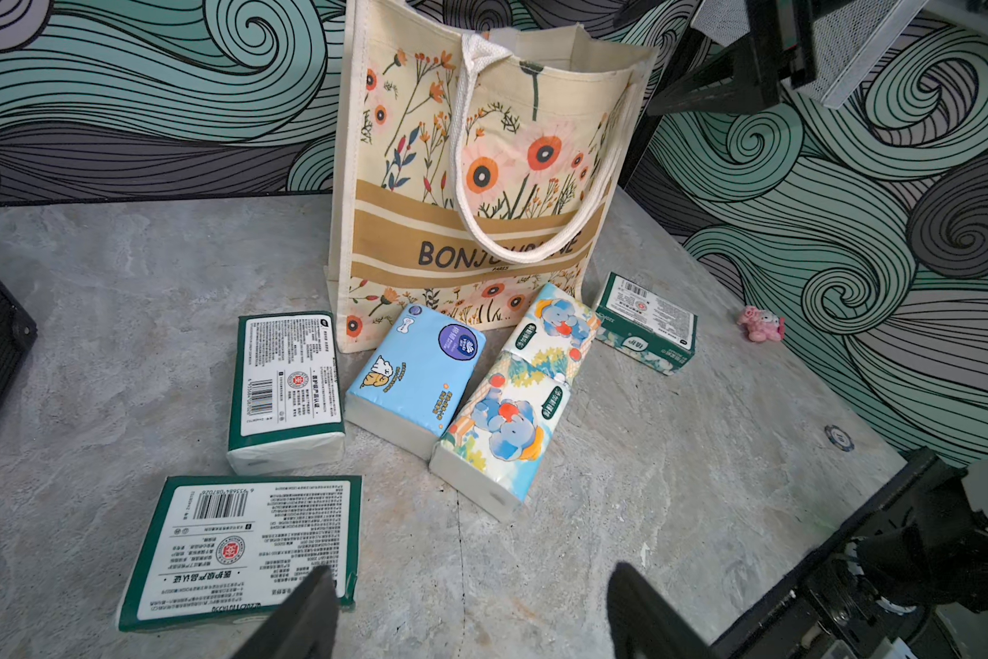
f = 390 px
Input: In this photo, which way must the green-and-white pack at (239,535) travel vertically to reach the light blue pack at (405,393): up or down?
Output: up
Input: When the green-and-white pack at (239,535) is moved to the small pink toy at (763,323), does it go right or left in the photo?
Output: right
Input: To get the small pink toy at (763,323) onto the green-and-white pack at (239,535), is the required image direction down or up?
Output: down
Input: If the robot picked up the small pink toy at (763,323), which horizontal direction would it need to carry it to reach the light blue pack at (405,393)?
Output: left
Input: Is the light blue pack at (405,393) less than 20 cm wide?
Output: yes
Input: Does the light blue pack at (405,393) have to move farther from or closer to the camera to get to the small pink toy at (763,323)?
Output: farther
